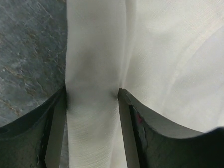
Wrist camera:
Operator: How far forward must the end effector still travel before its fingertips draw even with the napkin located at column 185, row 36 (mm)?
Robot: About 49mm along the axis.
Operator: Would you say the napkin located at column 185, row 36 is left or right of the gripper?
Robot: Right for the napkin located at column 185, row 36.
